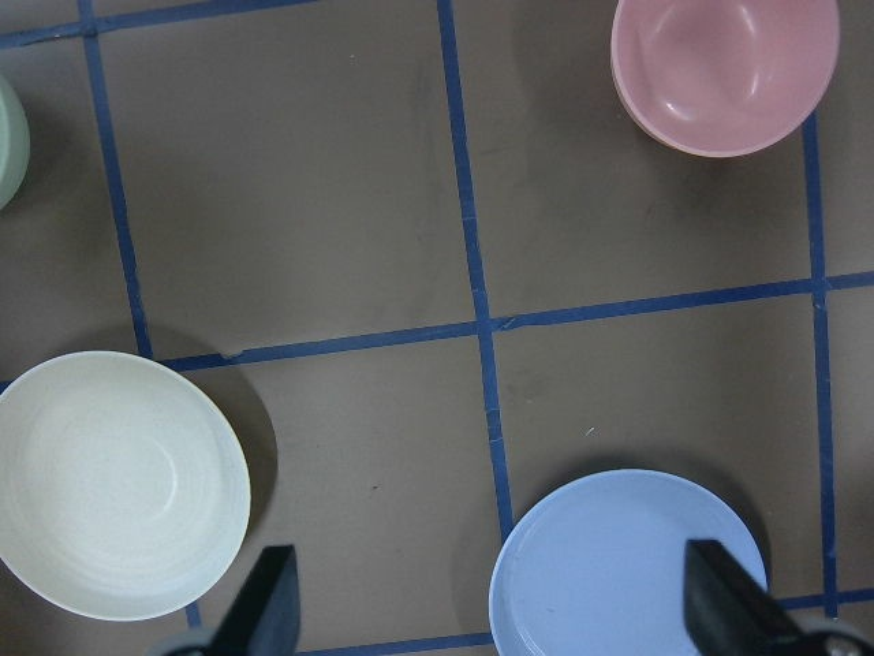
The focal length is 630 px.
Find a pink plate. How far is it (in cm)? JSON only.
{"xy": [717, 75], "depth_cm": 42.4}
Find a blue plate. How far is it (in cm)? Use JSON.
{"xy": [587, 580], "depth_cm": 47.7}
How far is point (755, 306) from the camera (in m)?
0.452
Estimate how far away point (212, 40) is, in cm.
43.4
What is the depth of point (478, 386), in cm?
46.2
